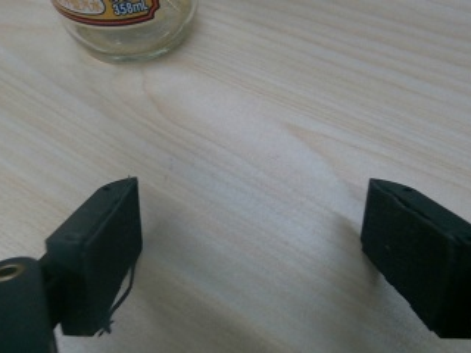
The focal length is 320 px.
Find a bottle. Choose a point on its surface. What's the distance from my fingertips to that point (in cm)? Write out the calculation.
Where the fingertips would meet: pixel (248, 194), depth ~ 11.2 cm
Bottle: pixel (127, 30), depth ~ 12.3 cm
Forward = object depth - fingertip depth = 12.3 - 11.2 = 1.1 cm
Right of the fingertips ~ -4.6 cm
Down from the fingertips ~ -6.3 cm
Distance = sqrt(forward**2 + right**2 + down**2) = sqrt(1.1**2 + (-4.6)**2 + (-6.3)**2) = 7.9 cm
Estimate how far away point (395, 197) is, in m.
0.08
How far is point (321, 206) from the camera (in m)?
0.11
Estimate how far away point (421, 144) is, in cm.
12.2
